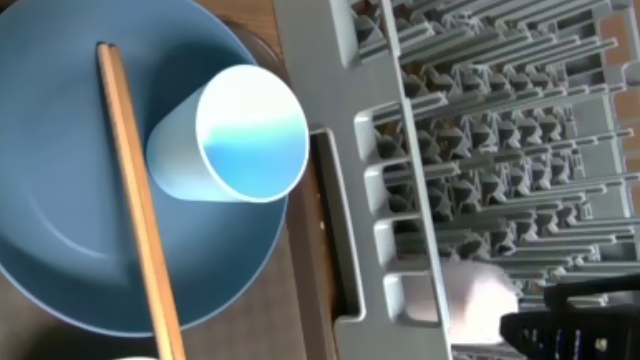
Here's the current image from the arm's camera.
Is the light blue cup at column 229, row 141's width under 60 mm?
No

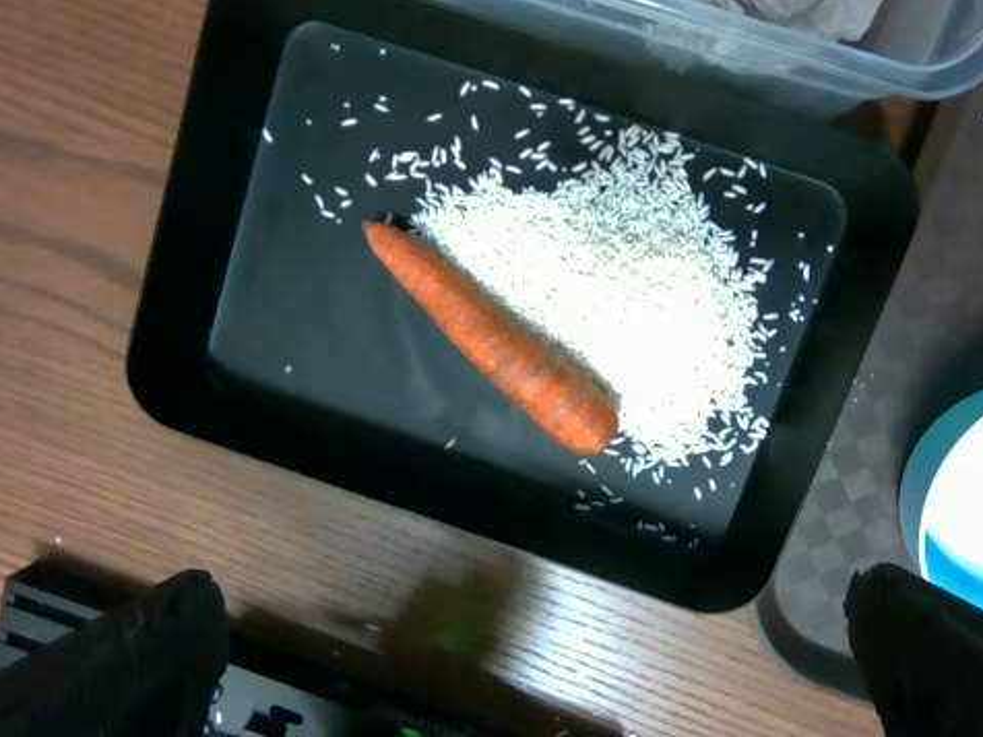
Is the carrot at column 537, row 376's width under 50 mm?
Yes

